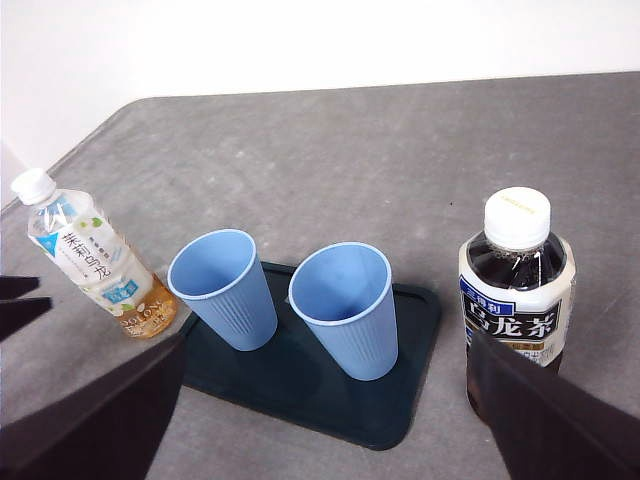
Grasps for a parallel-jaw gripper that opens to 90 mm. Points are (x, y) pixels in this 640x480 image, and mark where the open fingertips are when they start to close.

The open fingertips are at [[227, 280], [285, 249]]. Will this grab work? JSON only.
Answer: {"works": true}

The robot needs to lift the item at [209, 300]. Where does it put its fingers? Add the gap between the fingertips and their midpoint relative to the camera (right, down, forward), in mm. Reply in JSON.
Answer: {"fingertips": [[177, 301], [270, 276]], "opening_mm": 90, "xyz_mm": [-96, 47, 417]}

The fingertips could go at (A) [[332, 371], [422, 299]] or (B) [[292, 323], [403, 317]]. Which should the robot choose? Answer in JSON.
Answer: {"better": "B", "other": "slips"}

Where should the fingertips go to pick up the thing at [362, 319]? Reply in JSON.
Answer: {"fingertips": [[294, 320], [397, 282]]}

